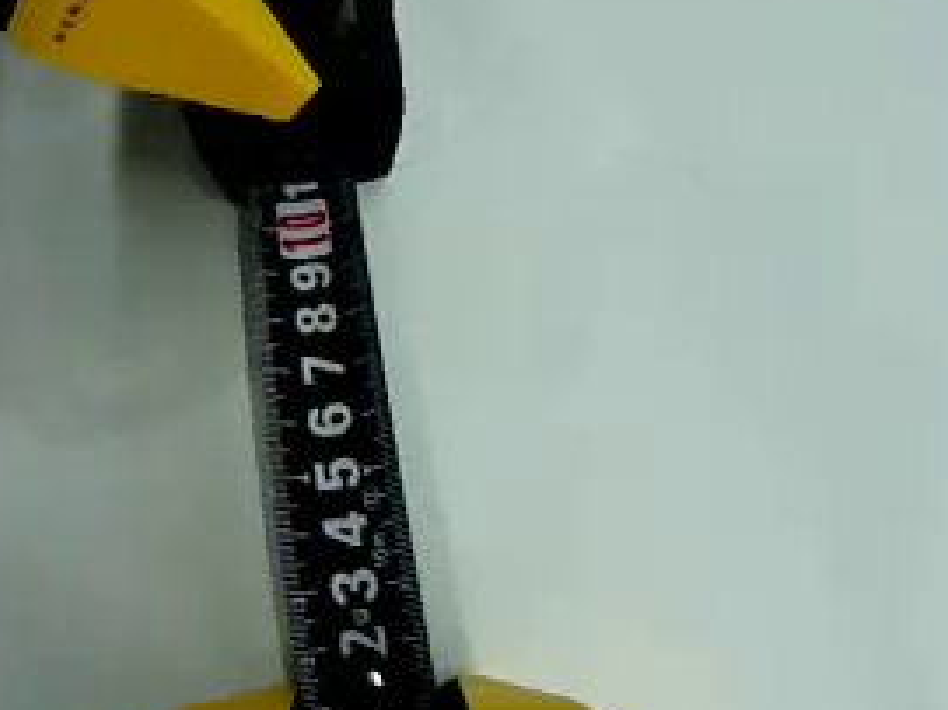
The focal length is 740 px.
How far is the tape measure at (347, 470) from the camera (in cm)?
12.5
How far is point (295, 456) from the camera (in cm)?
12.6
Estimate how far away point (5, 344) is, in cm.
15.4
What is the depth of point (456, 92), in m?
0.170
